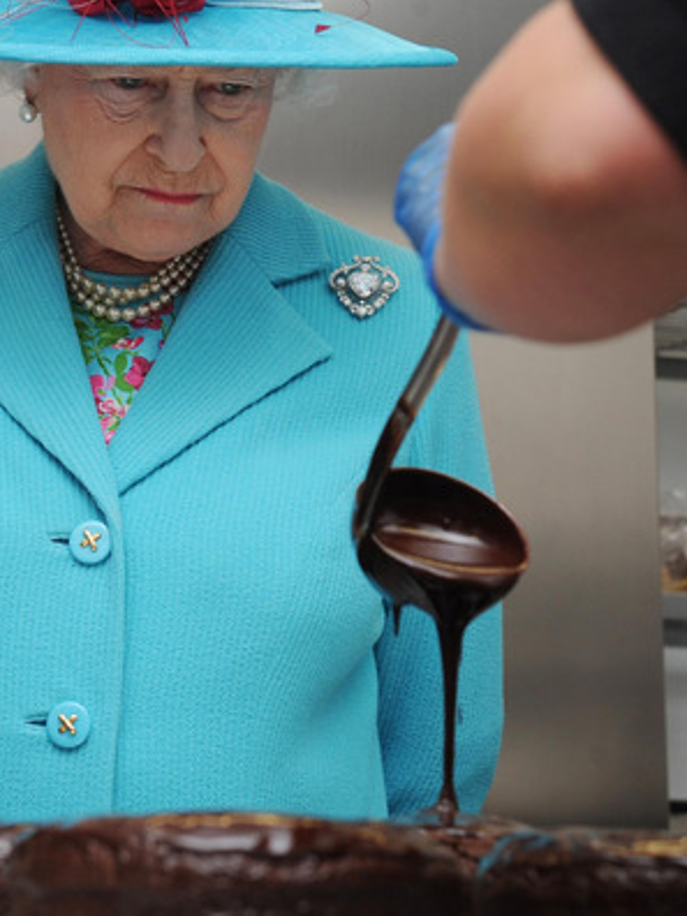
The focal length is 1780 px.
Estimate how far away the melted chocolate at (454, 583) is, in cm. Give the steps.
Opposite edges: (514, 519), (434, 814)
Actual size ≈ 23.6 cm
Size in the image = √((514 − 434)² + (814 − 519)²) = 306 px
Depth = focal length × actual size / size in the image = 1780 × 23.6 / 306 = 137.3 cm
